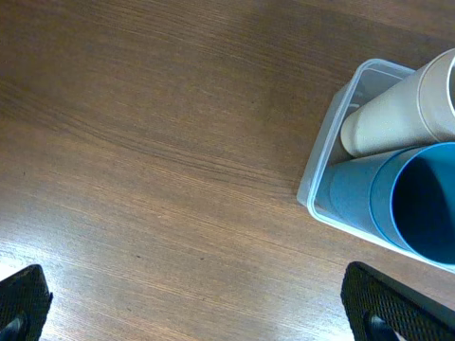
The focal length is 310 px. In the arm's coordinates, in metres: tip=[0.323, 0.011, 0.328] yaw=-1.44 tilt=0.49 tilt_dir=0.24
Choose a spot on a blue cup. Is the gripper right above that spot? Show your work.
Blue cup: pixel (416, 194)
Going straight down, the gripper lands at: (211, 202)
Offset right in the image ~ 0.213 m
Offset up in the image ~ 0.018 m
Image right, in the arm's axes = (cos(yaw), sin(yaw)) = (cos(-1.44), sin(-1.44)) = (0.130, -0.991)
Image up, in the arm's axes = (-sin(yaw), cos(yaw)) = (0.991, 0.130)
Move = offset right * image right + offset up * image up = 0.213 * (0.130, -0.991) + 0.018 * (0.991, 0.130) = (0.046, -0.209) m
Target = tip + move = (0.323, 0.011) + (0.046, -0.209) = (0.369, -0.198) m
Distance to move = sqrt(0.046**2 + (-0.209)**2) = 0.214 m
Lined up (within 0.02 m)? 0.214 >= 0.02, so no
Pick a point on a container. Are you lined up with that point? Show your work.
Container: pixel (380, 74)
Going straight down, the gripper lands at: (211, 202)
Offset right in the image ~ 0.182 m
Offset up in the image ~ 0.147 m
Image right, in the arm's axes = (cos(yaw), sin(yaw)) = (cos(-1.44), sin(-1.44)) = (0.130, -0.991)
Image up, in the arm's axes = (-sin(yaw), cos(yaw)) = (0.991, 0.130)
Move = offset right * image right + offset up * image up = 0.182 * (0.130, -0.991) + 0.147 * (0.991, 0.130) = (0.169, -0.161) m
Target = tip + move = (0.323, 0.011) + (0.169, -0.161) = (0.492, -0.150) m
Distance to move = sqrt(0.169**2 + (-0.161)**2) = 0.233 m
Lined up (within 0.02 m)? 0.233 >= 0.02, so no
